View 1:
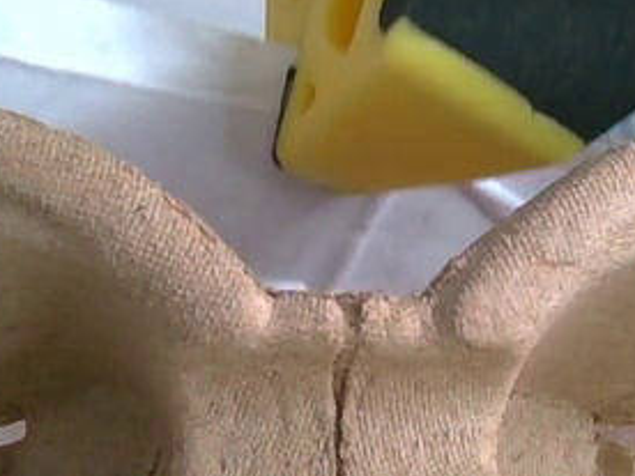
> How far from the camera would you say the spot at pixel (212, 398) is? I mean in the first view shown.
0.078m
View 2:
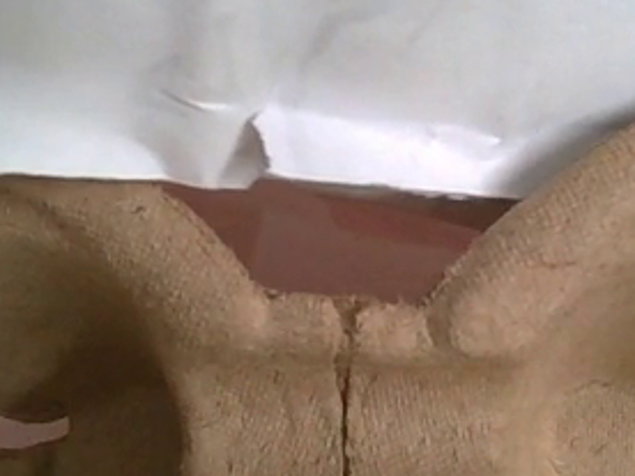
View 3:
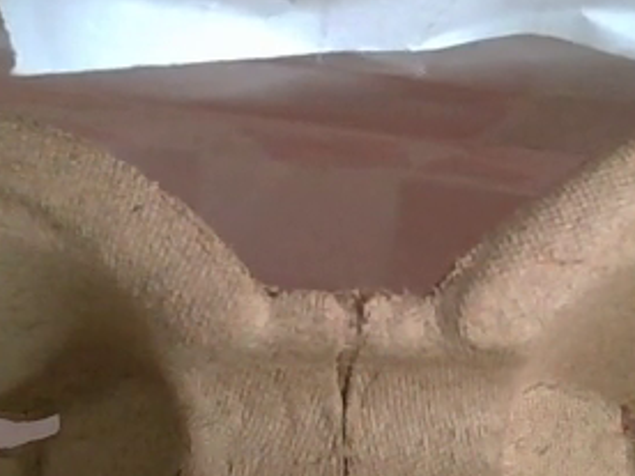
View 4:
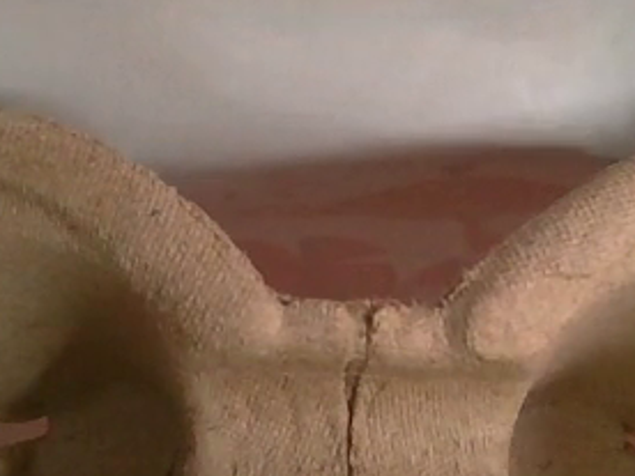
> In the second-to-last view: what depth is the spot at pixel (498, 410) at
0.079m
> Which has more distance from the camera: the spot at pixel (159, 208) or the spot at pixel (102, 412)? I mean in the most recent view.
the spot at pixel (102, 412)
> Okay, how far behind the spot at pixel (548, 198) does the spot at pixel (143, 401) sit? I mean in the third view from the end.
0.025m
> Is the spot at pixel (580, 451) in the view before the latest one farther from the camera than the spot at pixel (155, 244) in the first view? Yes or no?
yes
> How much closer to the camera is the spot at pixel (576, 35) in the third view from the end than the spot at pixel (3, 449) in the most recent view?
0.028m
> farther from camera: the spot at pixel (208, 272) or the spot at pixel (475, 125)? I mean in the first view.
the spot at pixel (475, 125)
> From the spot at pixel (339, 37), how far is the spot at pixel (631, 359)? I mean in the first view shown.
0.054m
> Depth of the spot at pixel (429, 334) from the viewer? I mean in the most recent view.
0.076m
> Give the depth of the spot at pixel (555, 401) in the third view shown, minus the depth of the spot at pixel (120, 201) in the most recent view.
0.028m
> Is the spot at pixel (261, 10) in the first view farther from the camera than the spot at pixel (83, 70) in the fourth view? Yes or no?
yes
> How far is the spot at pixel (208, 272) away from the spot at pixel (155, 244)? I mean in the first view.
0.005m
